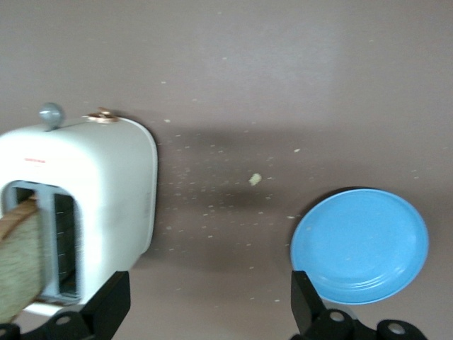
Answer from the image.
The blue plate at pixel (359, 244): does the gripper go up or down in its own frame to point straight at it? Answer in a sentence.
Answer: In the gripper frame, pointing straight at the blue plate at pixel (359, 244) requires the gripper to move down.
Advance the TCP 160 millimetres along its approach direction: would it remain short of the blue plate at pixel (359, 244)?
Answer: yep
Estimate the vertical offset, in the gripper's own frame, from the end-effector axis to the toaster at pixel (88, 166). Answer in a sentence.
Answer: The up/down offset of the toaster at pixel (88, 166) from the tool axis, in the gripper's own frame, is 59 millimetres up.
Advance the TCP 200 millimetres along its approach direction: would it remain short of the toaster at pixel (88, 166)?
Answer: nope
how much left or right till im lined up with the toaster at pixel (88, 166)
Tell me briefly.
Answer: Probably 126 millimetres to the left.
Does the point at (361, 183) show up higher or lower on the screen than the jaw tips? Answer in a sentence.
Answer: In the picture, the point at (361, 183) appears higher than the jaw tips.
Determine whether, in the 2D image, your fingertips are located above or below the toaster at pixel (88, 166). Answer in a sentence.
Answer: In the 2D image, the fingertips are below the toaster at pixel (88, 166).
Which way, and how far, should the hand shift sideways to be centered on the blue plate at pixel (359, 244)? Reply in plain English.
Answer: For the blue plate at pixel (359, 244): 215 millimetres to the right.
